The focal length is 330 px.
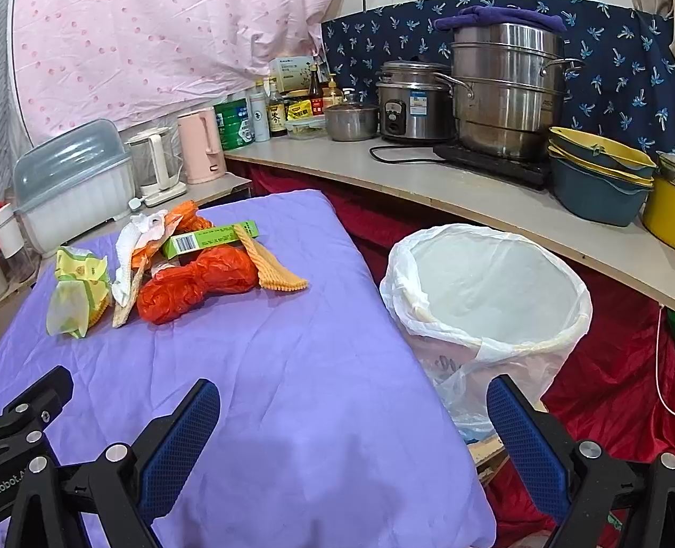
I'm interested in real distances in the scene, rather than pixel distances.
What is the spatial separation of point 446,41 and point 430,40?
6.2 centimetres

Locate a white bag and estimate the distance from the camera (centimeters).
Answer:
[486, 295], 50.1 centimeters

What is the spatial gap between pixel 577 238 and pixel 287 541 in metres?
0.541

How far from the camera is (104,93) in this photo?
2.509 feet

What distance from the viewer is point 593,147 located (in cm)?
39.5

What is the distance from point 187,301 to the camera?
37.2 centimetres

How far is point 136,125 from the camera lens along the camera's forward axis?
911 millimetres

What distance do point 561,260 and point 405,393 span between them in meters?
0.300

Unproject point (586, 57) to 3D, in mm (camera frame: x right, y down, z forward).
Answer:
(698, -642, 586)

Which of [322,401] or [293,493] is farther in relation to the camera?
[322,401]

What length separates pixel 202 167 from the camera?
982mm

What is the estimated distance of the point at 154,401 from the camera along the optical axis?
0.277 meters

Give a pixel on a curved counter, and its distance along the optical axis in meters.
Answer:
(460, 193), 0.572 meters

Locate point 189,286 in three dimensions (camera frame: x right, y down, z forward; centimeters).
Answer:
(-17.8, 1.3, 36.9)

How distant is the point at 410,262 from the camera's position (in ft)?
1.260

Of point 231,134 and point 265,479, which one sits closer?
point 265,479

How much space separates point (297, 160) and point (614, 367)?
2.998 feet

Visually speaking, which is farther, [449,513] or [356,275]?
[356,275]

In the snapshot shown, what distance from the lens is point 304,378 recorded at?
30.2 centimetres
